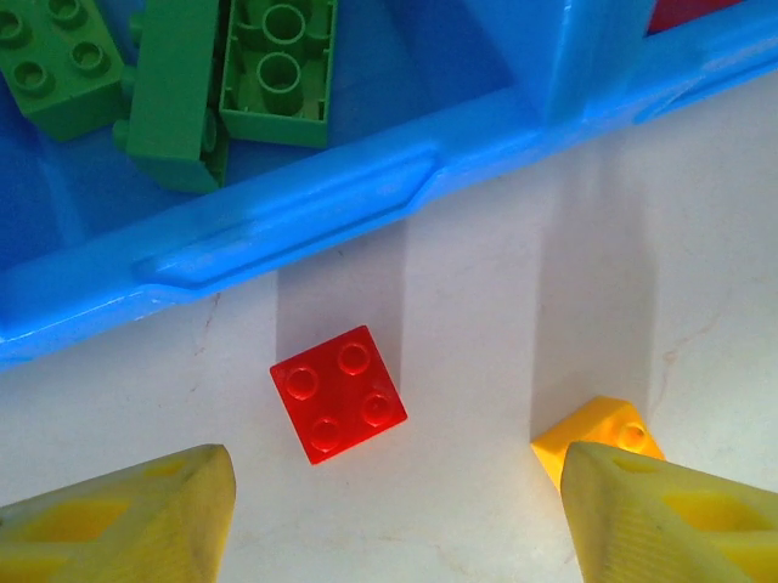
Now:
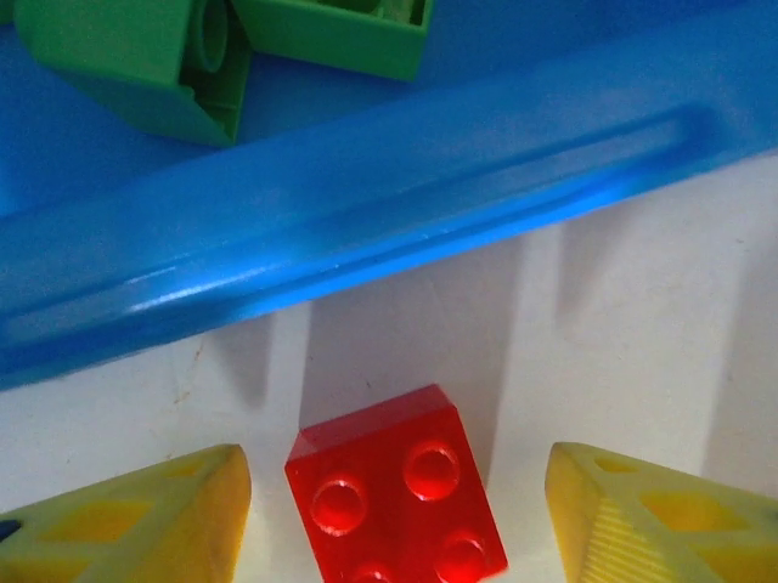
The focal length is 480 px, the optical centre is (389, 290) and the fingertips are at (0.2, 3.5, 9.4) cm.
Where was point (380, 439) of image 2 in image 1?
[323, 346]
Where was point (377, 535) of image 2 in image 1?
[326, 399]
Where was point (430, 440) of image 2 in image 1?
[351, 341]
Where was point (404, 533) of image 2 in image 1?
[341, 395]
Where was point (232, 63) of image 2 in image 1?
[219, 146]
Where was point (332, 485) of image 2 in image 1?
[297, 370]
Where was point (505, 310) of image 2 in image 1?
[396, 279]
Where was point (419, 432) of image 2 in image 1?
[345, 340]
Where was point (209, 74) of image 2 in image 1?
[209, 153]
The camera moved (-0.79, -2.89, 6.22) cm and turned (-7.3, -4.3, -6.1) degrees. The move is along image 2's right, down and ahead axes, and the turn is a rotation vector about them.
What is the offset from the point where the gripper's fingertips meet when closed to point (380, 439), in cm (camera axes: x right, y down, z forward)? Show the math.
In image 1: (323, 346)
Lens distortion: small
Corrected for the turn = (323, 346) rotated by (7.3, 4.3, 6.1) degrees = (357, 279)
Shift in y = 279 − 439 = -160 px
Pixels from centre = 279 − 290 = -11 px
Depth = (focal length × move down − pixels from centre × move ahead) ÷ shift = (480 × (-2.89) − (-11) × 6.22) ÷ (-160) = (-1387.2 − (-68.42)) ÷ (-160) = -1318.78 ÷ (-160) = 8.2 cm
Right of the camera = (x − centre x) × depth ÷ focal length = (380 − 389) × 8.2 ÷ 480 = -0.2 cm
Down from the camera = (y − centre y) × depth ÷ focal length = (439 − 290) × 8.2 ÷ 480 = 2.5 cm
From the fingertips = (right, down, depth) − fingertips = (-0.2, 2.5, 8.2) − (0.2, 3.5, 9.4) = (-0.4, -1.0, -1.2) cm
Would the fingertips close on that exact spot? maybe
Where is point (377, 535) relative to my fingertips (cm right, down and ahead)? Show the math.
In image 1: (326, 399)
Lens distortion: small
Corrected for the turn = (326, 399) rotated by (7.3, 4.3, 6.1) degrees = (356, 331)
Shift in y = 331 − 535 = -204 px
Pixels from centre = 331 − 290 = 41 px
Depth = (focal length × move down − pixels from centre × move ahead) ÷ shift = (480 × (-2.89) − 41 × 6.22) ÷ (-204) = (-1387.2 − 255.02) ÷ (-204) = -1642.22 ÷ (-204) = 8.1 cm
Right of the camera = (x − centre x) × depth ÷ focal length = (377 − 389) × 8.1 ÷ 480 = -0.2 cm
Down from the camera = (y − centre y) × depth ÷ focal length = (535 − 290) × 8.1 ÷ 480 = 4.1 cm
From the fingertips = (right, down, depth) − fingertips = (-0.2, 4.1, 8.1) − (0.2, 3.5, 9.4) = (-0.4, 0.6, -1.3) cm
Would the fingertips close on that exact spot? yes
